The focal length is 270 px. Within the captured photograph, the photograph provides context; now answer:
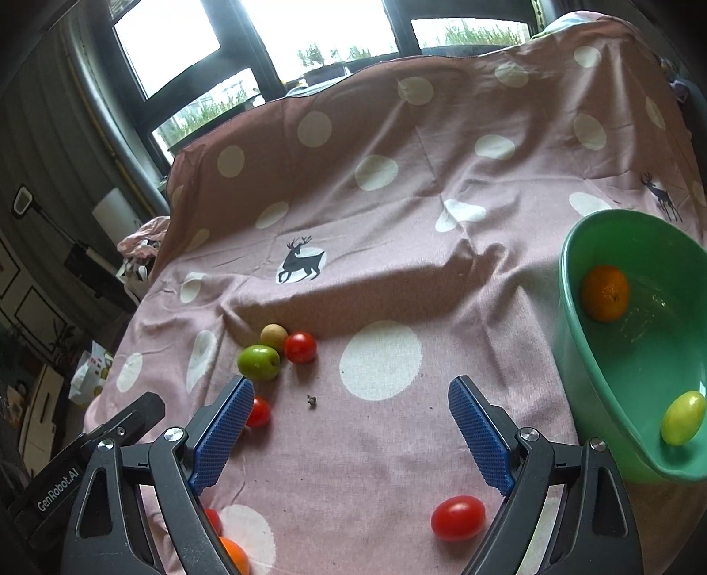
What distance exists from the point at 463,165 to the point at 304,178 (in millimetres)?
273

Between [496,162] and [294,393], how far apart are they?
1.299ft

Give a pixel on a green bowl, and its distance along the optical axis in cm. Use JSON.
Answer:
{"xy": [574, 335], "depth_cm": 9.3}

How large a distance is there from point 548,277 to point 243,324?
28.1cm

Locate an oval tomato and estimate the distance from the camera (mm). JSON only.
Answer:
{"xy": [458, 518], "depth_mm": 101}

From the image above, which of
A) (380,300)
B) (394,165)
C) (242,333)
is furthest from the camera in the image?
(394,165)

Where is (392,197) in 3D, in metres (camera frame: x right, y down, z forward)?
(0.054, -0.145, 0.351)

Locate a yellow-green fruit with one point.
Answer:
(682,418)

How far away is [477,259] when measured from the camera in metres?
0.20

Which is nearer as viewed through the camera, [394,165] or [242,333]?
[242,333]

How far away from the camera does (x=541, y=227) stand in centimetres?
23.9

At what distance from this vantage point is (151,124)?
2.612 ft

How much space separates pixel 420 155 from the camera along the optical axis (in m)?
0.36

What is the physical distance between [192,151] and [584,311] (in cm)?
69.0

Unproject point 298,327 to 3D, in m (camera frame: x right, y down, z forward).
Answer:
(-0.051, 0.023, 0.253)

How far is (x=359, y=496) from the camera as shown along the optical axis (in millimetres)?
146

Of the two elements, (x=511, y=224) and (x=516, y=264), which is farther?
(x=511, y=224)

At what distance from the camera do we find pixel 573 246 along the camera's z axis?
0.13m

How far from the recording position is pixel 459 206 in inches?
11.00

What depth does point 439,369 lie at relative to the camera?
18.9 centimetres
